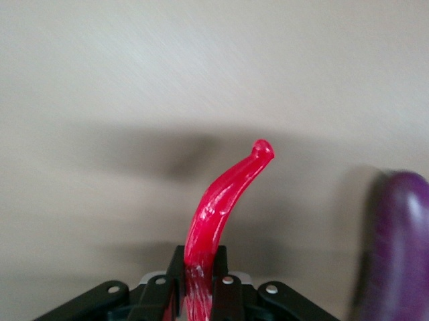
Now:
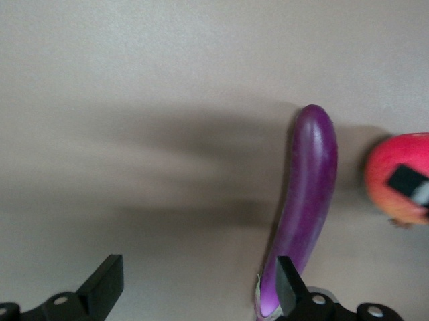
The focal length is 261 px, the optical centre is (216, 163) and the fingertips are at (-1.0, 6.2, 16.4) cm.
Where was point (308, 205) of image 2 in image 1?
[409, 314]
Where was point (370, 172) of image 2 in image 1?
out of view
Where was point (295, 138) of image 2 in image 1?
[382, 215]
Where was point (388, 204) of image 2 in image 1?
out of view
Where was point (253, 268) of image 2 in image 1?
out of view
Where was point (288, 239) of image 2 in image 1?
out of view
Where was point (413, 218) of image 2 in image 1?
out of view
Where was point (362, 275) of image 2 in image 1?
out of view
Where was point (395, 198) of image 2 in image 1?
out of view
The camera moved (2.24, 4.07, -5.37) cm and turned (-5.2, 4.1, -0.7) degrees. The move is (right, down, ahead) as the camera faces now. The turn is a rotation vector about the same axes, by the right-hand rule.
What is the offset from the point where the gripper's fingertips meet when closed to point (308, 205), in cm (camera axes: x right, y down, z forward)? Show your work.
Same point in image 1: (409, 314)
Lens distortion: small
With the camera's turn undone = (409, 314) rotated by (5.2, -4.1, 0.7) degrees = (372, 280)
Disparity in y = 280 - 205 = 75 px
Pixels from centre = 280 - 163 = 117 px
Depth = (focal length * move down - pixels from centre * move ahead) / disparity = (261 * 4.07 - 117 * (-5.37)) / 75 = (1062.27 - (-628.29)) / 75 = 1690.56 / 75 = 22.5 cm
Right of the camera = (x - centre x) * depth / focal length = (308 - 216) * 22.5 / 261 = 7.9 cm
Down from the camera = (y - centre y) * depth / focal length = (205 - 163) * 22.5 / 261 = 3.6 cm
From the fingertips = (right, down, depth) - fingertips = (7.9, 3.6, 22.5) - (-1.0, 6.2, 16.4) = (8.9, -2.6, 6.1) cm
Would closing now pinch that exact spot? no
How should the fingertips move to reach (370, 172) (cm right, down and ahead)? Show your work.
Same point in image 1: out of view, so can't triangulate
Depth: about 23.7 cm
Right of the camera = (x - centre x) * depth / focal length = (370 - 216) * 23.7 / 261 = 14.0 cm
Down from the camera = (y - centre y) * depth / focal length = (172 - 163) * 23.7 / 261 = 0.8 cm
From the fingertips = (right, down, depth) - fingertips = (14.0, 0.8, 23.7) - (-1.0, 6.2, 16.4) = (15.0, -5.4, 7.3) cm
Would closing now pinch that exact spot? no
